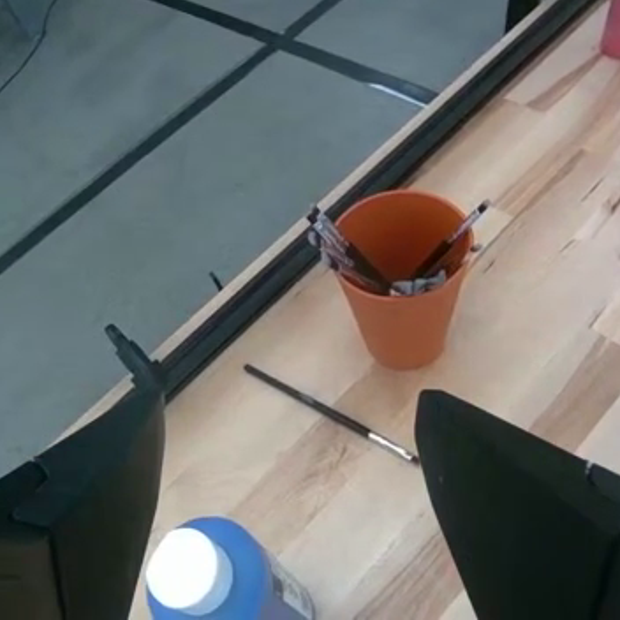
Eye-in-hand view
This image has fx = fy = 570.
required lateral move for the blue bottle @ (208, 576) ... Left.
wrist image vertical delta from the gripper's centerline to the blue bottle @ (208, 576) ... Down 0.10 meters.
